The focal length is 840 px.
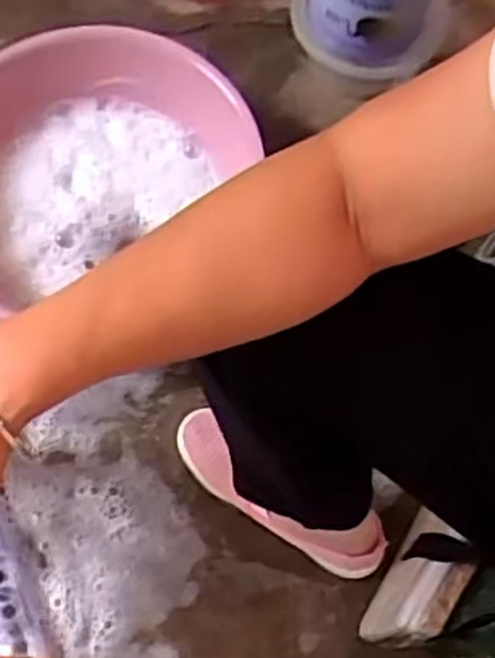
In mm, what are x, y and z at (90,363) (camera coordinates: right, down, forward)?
(-74, 16, 390)

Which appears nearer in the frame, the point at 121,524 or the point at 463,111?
the point at 463,111

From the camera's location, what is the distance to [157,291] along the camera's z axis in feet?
1.30

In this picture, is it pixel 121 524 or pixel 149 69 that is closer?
pixel 121 524

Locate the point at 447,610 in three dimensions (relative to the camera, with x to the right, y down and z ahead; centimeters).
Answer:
(15.8, 22.3, 65.9)

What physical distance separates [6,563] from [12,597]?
35mm

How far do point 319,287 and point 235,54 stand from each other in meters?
0.71

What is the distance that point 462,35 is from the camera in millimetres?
1085

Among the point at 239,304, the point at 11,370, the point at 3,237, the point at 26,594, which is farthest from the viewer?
the point at 3,237

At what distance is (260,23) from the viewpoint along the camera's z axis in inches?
43.65

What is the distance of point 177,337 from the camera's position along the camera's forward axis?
412mm

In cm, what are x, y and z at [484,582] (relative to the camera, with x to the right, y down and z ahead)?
(19.2, 20.6, 68.1)

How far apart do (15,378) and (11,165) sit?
24.65 inches

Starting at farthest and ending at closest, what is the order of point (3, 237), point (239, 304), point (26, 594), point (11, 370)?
point (3, 237)
point (26, 594)
point (239, 304)
point (11, 370)

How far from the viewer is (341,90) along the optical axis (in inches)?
41.56

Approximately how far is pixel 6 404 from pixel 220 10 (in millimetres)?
849

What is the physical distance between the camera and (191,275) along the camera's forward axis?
15.74 inches

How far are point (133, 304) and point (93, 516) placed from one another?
1.717ft

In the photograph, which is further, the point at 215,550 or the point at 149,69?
the point at 149,69

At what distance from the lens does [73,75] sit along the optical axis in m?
0.96

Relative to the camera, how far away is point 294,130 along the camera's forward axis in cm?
107.4

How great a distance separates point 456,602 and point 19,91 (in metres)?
0.69

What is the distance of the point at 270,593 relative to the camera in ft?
2.74
